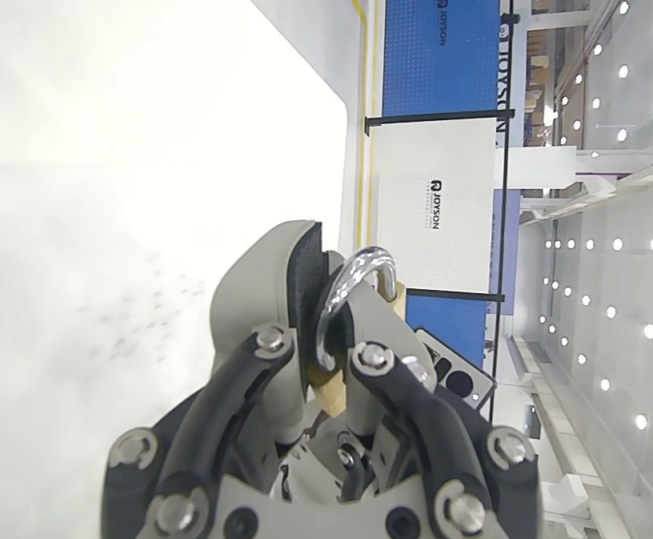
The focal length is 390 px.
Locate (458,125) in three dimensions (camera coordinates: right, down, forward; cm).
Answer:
(104.0, -113.0, 294.7)

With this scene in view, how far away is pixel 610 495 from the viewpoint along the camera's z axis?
5.561 m

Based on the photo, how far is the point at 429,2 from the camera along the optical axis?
2923 millimetres

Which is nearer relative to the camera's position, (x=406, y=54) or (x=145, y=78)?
(x=145, y=78)

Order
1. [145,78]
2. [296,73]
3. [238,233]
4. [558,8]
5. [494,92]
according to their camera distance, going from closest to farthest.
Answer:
[145,78]
[238,233]
[296,73]
[494,92]
[558,8]

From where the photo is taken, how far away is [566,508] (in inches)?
222.35

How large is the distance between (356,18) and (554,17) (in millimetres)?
4763

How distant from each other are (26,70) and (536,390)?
8.098 m

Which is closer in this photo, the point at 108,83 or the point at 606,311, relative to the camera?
the point at 108,83

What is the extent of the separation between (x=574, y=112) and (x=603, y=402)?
4.860 metres

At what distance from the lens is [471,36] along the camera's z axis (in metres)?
2.852

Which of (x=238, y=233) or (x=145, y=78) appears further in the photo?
(x=238, y=233)

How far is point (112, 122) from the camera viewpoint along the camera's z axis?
0.252m

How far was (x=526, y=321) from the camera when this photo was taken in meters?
7.396

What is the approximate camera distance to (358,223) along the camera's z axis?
3.242 metres

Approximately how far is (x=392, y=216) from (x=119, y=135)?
10.032ft

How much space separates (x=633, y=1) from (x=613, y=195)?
2695mm

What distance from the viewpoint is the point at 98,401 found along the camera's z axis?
0.267 m

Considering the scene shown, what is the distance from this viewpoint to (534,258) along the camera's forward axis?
284.21 inches

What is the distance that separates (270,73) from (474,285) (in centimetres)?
284.6

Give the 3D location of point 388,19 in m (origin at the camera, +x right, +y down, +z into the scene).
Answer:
(0.509, -2.052, 3.048)

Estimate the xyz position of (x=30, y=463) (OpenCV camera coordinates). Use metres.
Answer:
(-0.179, 0.117, 0.225)

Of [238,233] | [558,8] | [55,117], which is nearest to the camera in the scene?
[55,117]
